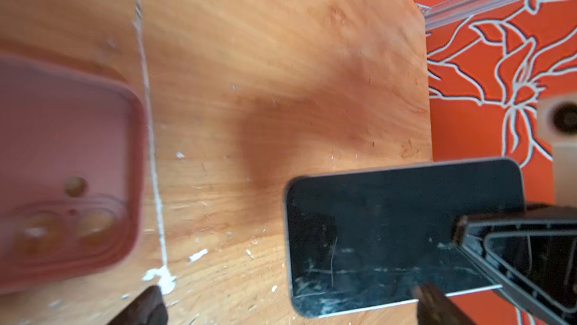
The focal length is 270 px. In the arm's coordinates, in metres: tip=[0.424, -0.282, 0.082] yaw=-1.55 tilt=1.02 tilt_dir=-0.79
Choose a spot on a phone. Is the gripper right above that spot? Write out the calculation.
Phone: pixel (370, 223)
Going straight down, the gripper lands at: (176, 265)
Error right in the image ~ 0.069 m
Error up in the image ~ 0.019 m
Image right, in the arm's axes = (cos(yaw), sin(yaw)) = (cos(-1.55), sin(-1.55)) = (0.021, -1.000)
Image up, in the arm's axes = (-sin(yaw), cos(yaw)) = (1.000, 0.021)
Move = error right * image right + error up * image up = 0.069 * (0.021, -1.000) + 0.019 * (1.000, 0.021) = (0.020, -0.069) m
New position = tip + move = (0.424, -0.282) + (0.020, -0.069) = (0.444, -0.351) m
Length of the move = sqrt(0.020**2 + (-0.069)**2) = 0.072 m
Lined up (within 0.02 m)? 0.072 >= 0.02, so no
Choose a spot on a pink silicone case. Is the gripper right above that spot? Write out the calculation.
Pink silicone case: pixel (7, 125)
Going straight down, the gripper lands at: (176, 265)
Error right in the image ~ -0.069 m
Error up in the image ~ 0.057 m
Image right, in the arm's axes = (cos(yaw), sin(yaw)) = (cos(-1.55), sin(-1.55)) = (0.021, -1.000)
Image up, in the arm's axes = (-sin(yaw), cos(yaw)) = (1.000, 0.021)
Move = error right * image right + error up * image up = -0.069 * (0.021, -1.000) + 0.057 * (1.000, 0.021) = (0.056, 0.070) m
New position = tip + move = (0.424, -0.282) + (0.056, 0.070) = (0.480, -0.212) m
Length of the move = sqrt(0.056**2 + 0.070**2) = 0.090 m
Lined up (within 0.02 m)? 0.090 >= 0.02, so no
